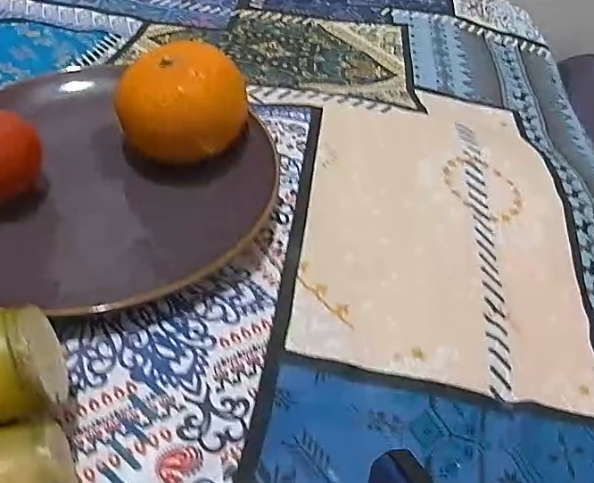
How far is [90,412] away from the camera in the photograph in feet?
0.598

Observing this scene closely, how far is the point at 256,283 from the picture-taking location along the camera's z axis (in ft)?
0.818

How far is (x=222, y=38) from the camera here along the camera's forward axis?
1.543ft

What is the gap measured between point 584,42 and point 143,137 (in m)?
1.525

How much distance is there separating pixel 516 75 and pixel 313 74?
213 mm

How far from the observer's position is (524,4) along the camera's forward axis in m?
1.313

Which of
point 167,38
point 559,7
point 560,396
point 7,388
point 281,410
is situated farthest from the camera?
point 559,7

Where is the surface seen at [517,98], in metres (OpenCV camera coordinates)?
(0.207, -0.133, 0.469)

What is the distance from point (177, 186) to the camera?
0.278m

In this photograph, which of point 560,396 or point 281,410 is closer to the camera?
point 281,410

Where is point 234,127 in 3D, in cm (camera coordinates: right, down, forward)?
(-3.0, -5.8, 27.4)

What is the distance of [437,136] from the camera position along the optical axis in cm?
36.2

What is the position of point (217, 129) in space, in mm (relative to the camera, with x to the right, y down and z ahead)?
(-38, -55, 267)

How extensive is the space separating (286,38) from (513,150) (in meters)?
0.226

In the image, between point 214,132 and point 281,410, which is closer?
point 281,410

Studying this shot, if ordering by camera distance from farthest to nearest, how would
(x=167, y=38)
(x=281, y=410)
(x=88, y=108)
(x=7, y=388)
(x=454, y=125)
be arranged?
(x=167, y=38)
(x=454, y=125)
(x=88, y=108)
(x=281, y=410)
(x=7, y=388)

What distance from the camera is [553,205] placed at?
334mm

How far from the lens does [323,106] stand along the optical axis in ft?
1.196

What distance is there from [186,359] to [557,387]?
0.573 feet

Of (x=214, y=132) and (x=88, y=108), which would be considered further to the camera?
(x=88, y=108)

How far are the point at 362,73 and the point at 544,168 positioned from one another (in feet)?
0.574

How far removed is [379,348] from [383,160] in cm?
13.6

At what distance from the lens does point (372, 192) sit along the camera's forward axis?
1.014 feet
